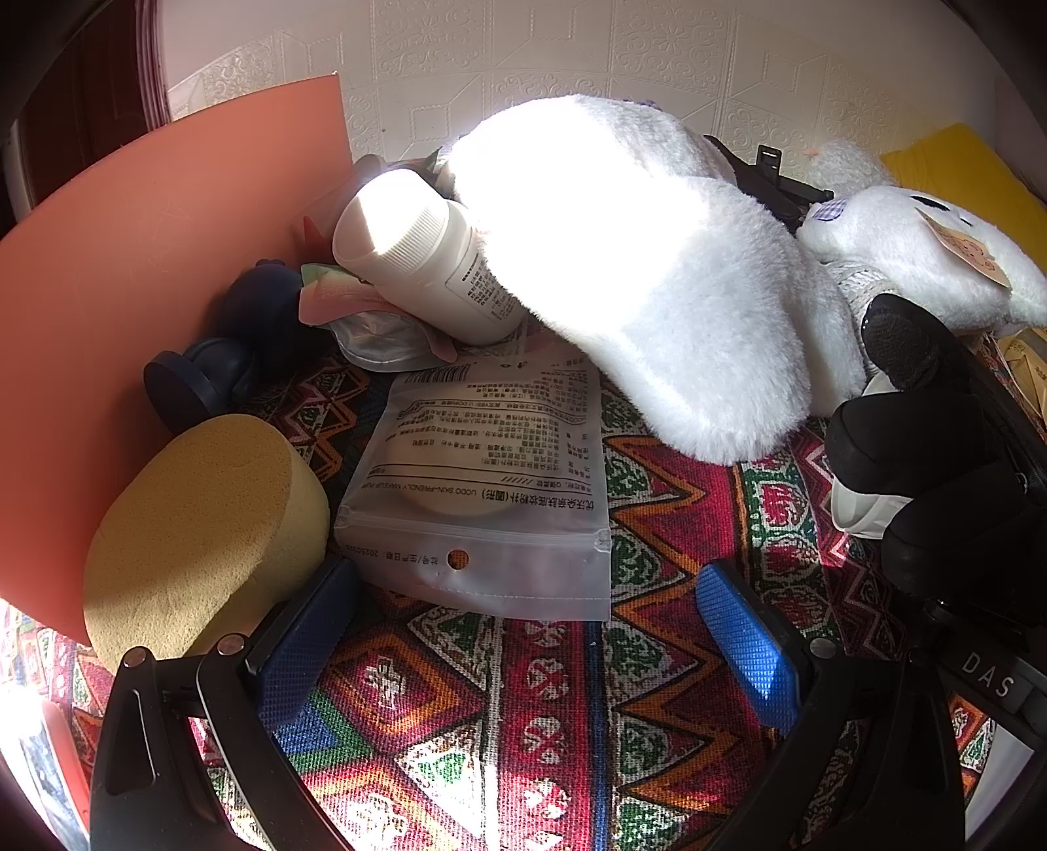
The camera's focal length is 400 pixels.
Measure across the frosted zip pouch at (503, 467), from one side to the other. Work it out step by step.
Real size ≈ 7.7 cm
Edge pixels: (358, 469), (604, 467)
Apparent size = sqrt((604 - 358)^2 + (469 - 467)^2) = 246 px
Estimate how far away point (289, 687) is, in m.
0.060
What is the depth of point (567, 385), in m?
0.142
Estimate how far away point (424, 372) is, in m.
0.150
